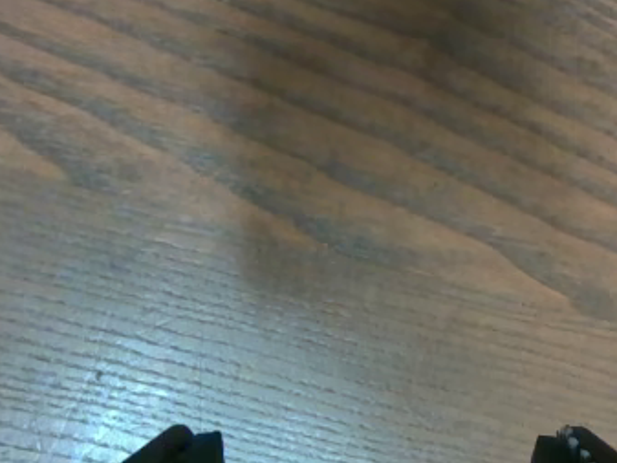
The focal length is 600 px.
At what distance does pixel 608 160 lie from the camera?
0.609 ft

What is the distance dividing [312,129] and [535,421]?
121mm

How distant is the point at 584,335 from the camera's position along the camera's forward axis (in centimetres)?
18.9

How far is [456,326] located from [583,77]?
0.296 ft

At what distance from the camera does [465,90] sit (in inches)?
7.18

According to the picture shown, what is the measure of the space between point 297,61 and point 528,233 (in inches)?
3.54

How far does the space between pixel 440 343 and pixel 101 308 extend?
103 mm

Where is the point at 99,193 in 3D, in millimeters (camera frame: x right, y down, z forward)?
(-59, -11, 179)

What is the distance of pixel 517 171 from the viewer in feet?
0.606

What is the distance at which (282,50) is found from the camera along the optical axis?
17.9 centimetres

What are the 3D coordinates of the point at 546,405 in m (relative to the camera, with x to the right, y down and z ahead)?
(0.080, 0.058, 0.190)

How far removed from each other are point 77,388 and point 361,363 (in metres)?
0.084

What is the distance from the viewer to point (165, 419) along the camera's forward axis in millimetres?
184

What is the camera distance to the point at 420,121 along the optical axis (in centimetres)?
18.2

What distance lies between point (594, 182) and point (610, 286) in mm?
36

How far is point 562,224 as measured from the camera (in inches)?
7.34

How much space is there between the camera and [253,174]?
181 mm

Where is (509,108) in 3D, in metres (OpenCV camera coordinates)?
(0.064, -0.039, 0.183)
